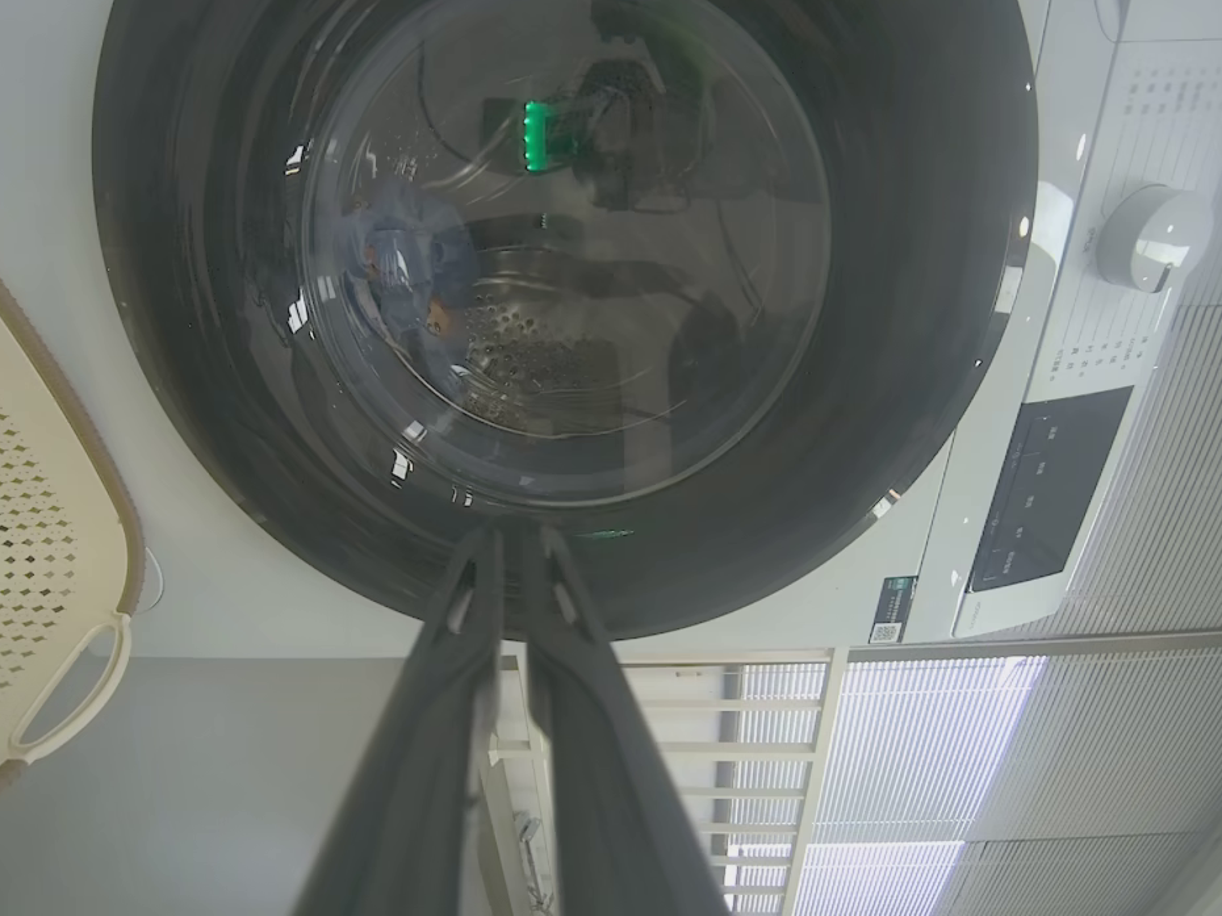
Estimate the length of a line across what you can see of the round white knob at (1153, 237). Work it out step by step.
Actual size ≈ 5.8 cm
Endpoints: (1143, 291), (1164, 185)
Apparent size = √((1164 − 1143)² + (291 − 185)²) = 108 px
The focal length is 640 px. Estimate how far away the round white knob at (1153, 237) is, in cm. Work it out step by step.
Distance = focal length × actual size / apparent size = 640 × 5.8 / 108 = 34.4 cm
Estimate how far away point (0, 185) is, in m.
0.354
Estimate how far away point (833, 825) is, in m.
1.831
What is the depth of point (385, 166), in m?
0.369
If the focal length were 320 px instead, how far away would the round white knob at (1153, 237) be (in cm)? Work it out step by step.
Distance = focal length × actual size / apparent size = 320 × 5.8 / 108 = 17.2 cm
